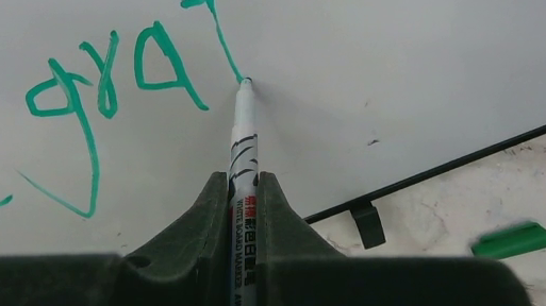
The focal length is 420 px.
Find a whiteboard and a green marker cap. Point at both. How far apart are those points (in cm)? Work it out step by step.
Whiteboard: at (409, 14), depth ≈ 17.1 cm
Green marker cap: at (528, 237), depth ≈ 23.3 cm
Offset in the image plane ≈ 14.0 cm
Depth offset = 23.3 − 17.1 = 6.2 cm
Total distance = √(offset in the image plane² + depth offset²) = √(14.0² + 6.2²) = 15.3 cm
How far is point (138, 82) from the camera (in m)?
0.17
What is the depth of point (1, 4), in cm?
15.0
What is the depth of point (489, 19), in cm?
17.7
